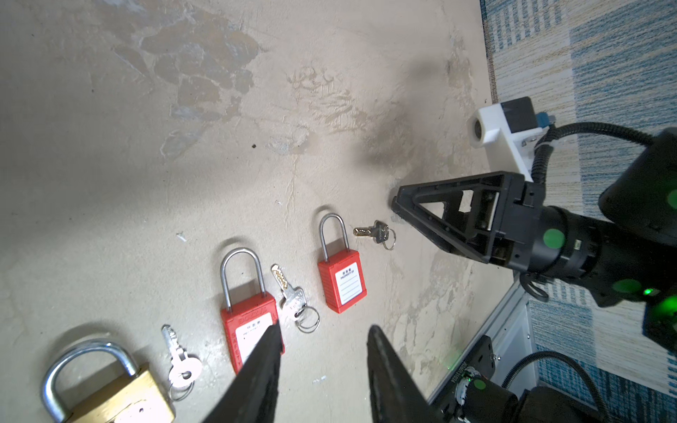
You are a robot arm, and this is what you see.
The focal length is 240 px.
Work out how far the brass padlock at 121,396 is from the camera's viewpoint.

14.0cm

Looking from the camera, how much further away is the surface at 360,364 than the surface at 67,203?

12.5cm

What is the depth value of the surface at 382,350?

7.7cm

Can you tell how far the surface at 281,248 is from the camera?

21.3cm

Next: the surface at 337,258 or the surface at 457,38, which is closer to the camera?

the surface at 337,258

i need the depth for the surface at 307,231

22.8cm

